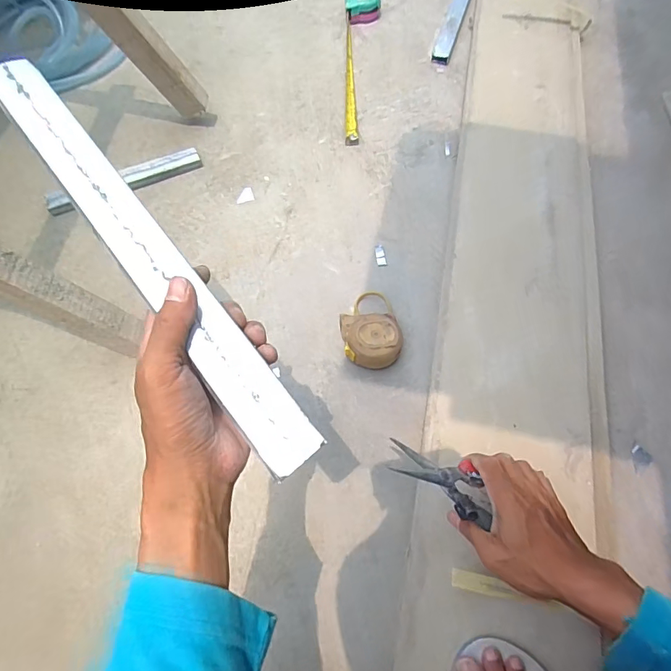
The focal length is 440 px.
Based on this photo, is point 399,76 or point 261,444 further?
point 399,76

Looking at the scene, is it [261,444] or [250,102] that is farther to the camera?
[250,102]

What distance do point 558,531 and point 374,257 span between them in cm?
45.5

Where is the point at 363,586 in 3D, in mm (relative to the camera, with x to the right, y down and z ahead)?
(31, 279, 486)

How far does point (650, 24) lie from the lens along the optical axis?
114.0 cm

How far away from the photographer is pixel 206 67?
3.081 ft

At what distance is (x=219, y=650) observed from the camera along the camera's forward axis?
0.237m

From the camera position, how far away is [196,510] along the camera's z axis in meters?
0.247

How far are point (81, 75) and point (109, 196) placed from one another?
903 mm

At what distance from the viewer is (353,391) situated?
1.922 ft

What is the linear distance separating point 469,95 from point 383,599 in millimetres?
906

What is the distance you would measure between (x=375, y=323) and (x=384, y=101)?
0.566 metres

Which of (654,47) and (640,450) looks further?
(654,47)

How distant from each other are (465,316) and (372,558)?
334mm

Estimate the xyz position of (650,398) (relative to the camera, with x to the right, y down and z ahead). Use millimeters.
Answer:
(429, 86, 598)

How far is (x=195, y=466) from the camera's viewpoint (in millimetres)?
248

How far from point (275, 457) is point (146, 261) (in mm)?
149

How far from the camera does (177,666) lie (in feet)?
0.723

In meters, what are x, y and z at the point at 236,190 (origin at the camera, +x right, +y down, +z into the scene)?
(-0.175, -0.256, 0.770)

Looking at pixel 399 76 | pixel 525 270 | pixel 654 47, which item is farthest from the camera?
pixel 654 47

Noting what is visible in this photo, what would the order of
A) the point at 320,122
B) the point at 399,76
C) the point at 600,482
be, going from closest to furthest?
the point at 600,482 → the point at 320,122 → the point at 399,76

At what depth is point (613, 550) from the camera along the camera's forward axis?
49.6 cm

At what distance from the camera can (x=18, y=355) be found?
610mm
